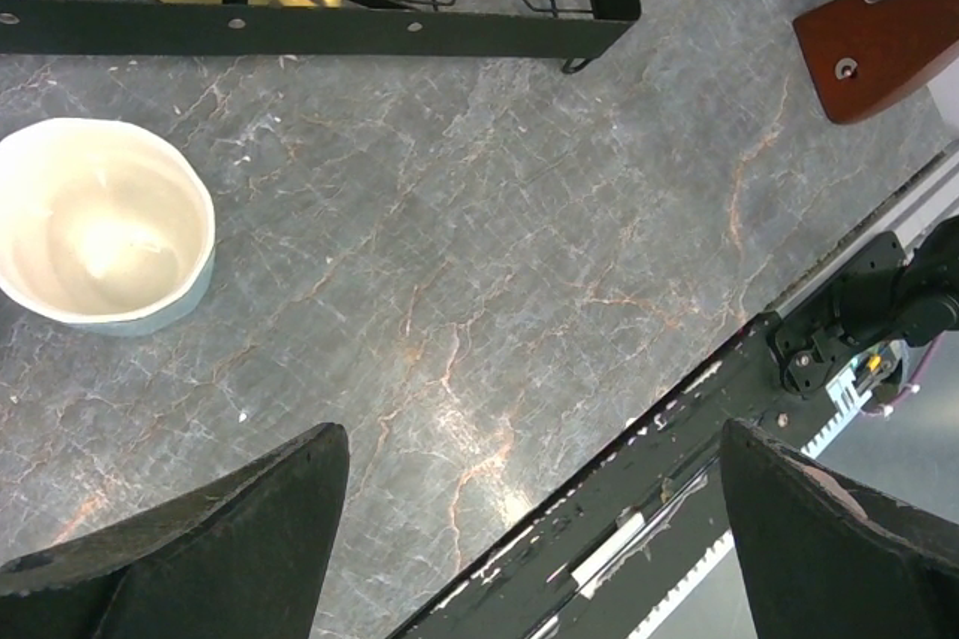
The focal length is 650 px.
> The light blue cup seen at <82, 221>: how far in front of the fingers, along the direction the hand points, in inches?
Around 7.0 inches
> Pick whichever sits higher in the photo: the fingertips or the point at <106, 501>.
The fingertips
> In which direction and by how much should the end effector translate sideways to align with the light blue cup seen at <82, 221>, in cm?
Left by 22.9 centimeters
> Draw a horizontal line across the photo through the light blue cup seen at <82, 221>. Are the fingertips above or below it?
Below
